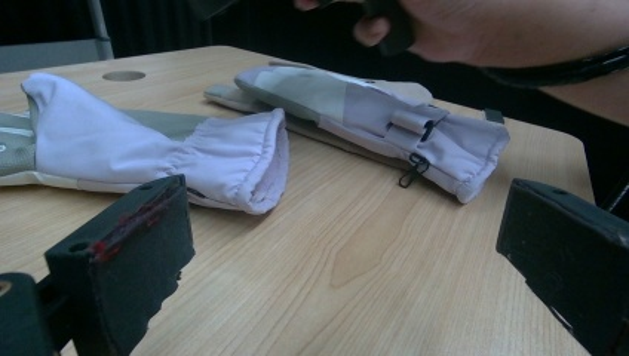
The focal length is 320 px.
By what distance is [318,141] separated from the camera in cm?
30.3

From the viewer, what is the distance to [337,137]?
29.8 centimetres

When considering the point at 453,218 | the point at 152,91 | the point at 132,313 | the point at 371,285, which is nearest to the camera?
the point at 132,313

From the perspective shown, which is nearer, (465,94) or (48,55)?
(465,94)

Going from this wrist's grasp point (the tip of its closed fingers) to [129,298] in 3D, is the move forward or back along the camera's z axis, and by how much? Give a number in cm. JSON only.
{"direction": "back", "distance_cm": 4.8}

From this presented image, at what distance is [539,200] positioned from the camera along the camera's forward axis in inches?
3.04

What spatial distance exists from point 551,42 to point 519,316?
16.4 centimetres

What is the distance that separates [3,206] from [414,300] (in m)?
0.239

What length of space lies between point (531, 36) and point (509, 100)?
29.4 cm

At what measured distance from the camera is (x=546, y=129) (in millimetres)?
387

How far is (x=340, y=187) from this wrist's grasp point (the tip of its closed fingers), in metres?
0.127

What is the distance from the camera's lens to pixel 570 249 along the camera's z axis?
0.070 meters

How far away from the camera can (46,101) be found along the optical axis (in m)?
0.205

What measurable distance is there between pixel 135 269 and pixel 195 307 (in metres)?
0.088

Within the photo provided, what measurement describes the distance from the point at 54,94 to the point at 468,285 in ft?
0.909

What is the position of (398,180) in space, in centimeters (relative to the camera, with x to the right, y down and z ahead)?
(6.7, 0.1, 25.7)

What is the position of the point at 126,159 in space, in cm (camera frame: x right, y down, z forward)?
(-11.1, -1.1, 19.0)

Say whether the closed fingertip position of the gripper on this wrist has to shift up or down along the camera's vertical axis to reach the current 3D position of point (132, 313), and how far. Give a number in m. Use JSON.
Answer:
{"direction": "down", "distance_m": 0.021}

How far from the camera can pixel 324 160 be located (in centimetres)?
27.3

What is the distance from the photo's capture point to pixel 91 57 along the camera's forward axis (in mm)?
1328

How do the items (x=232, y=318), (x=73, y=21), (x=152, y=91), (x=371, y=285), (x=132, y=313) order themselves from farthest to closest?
(x=73, y=21) → (x=152, y=91) → (x=371, y=285) → (x=232, y=318) → (x=132, y=313)

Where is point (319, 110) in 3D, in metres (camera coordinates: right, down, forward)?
(0.004, -0.057, 0.271)

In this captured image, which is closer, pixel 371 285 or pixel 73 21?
pixel 371 285

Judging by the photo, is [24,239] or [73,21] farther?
[73,21]

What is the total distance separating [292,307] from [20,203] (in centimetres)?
17.8

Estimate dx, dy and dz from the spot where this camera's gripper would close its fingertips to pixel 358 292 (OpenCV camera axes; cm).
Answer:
(1.2, 5.0, 4.8)

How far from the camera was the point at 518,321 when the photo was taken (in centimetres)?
15.6
